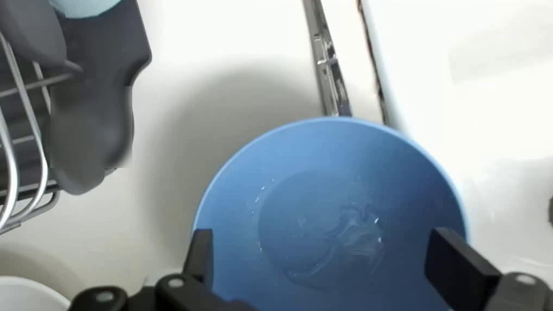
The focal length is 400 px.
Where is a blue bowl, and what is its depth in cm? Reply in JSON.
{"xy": [326, 202], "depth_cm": 25.8}
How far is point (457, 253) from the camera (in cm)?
13.8
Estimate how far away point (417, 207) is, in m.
0.218
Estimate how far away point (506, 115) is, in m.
0.285
